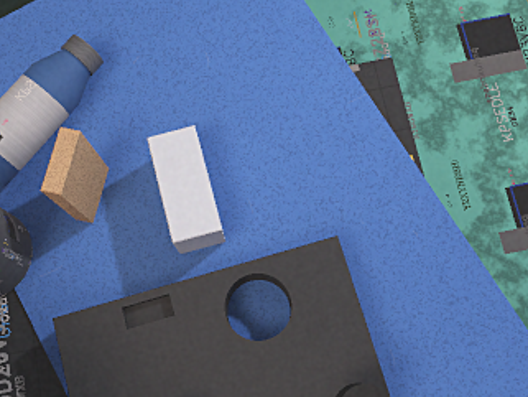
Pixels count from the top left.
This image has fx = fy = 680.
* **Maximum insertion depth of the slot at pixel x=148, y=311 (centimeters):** 0.7
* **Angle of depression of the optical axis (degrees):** 75
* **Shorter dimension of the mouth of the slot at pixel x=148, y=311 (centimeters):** 1.5
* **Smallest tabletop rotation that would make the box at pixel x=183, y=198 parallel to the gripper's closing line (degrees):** 76
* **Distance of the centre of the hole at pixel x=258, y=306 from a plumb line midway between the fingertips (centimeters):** 6.8
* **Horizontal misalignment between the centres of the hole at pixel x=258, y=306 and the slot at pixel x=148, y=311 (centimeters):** 7.3
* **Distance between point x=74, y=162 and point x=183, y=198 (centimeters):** 7.5
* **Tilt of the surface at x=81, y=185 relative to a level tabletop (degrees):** 90
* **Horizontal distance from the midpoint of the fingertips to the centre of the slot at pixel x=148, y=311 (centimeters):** 9.0
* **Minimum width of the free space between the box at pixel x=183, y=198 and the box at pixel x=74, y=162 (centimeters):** 3.7
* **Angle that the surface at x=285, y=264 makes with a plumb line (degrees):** 90
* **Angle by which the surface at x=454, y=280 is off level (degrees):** 0
